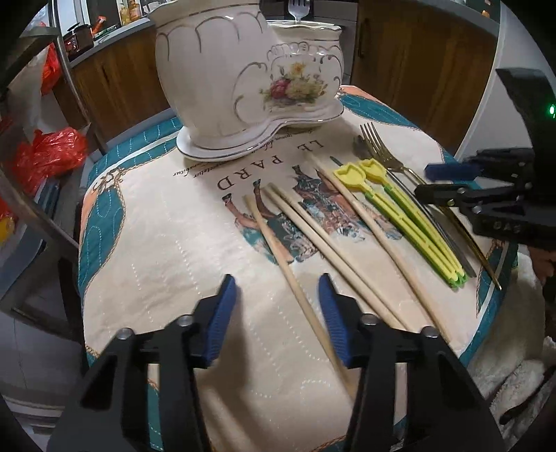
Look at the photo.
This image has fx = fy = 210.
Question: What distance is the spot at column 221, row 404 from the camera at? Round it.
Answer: 3 in

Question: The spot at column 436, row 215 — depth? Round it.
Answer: 6 in

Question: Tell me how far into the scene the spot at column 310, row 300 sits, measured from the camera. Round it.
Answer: 5 in

